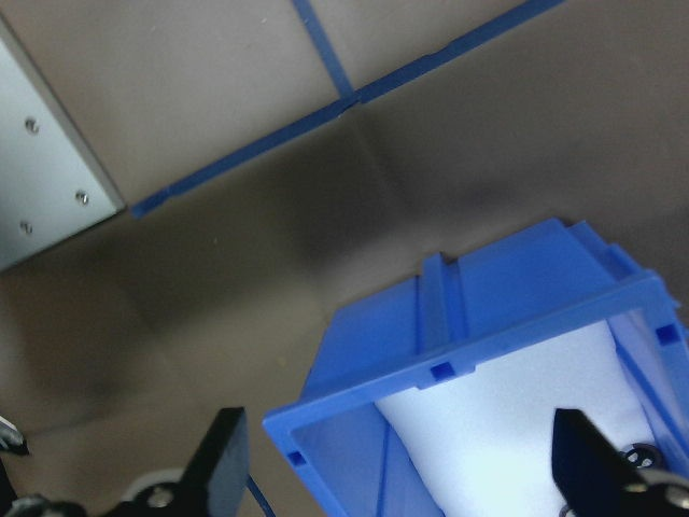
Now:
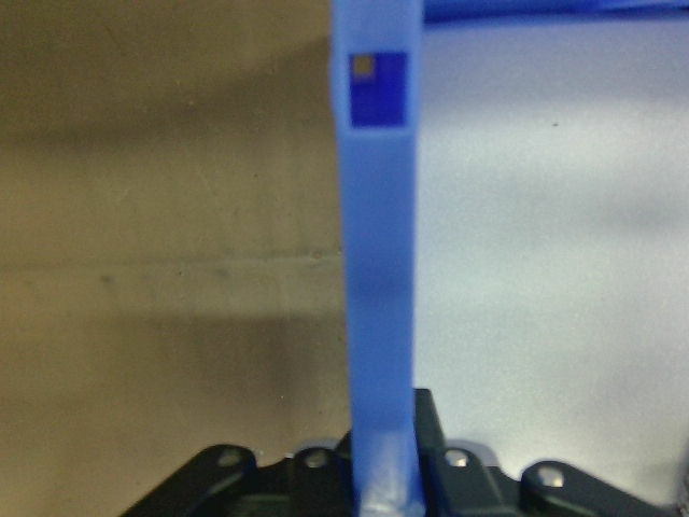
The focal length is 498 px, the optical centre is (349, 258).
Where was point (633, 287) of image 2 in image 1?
out of view
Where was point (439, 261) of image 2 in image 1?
out of view
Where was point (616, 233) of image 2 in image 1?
out of view
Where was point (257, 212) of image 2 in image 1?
out of view
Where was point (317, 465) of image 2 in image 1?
on the gripper
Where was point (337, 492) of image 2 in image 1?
on the gripper
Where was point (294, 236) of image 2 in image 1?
out of view
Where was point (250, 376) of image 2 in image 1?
out of view
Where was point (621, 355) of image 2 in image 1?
out of view
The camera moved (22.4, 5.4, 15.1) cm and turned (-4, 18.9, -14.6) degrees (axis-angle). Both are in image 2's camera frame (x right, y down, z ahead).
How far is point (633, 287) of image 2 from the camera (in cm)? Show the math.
In image 1: out of view, so can't triangulate
Depth by eye ≈ 26.7 cm
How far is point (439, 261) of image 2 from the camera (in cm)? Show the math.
In image 1: out of view, so can't triangulate
Depth by eye ≈ 25.7 cm
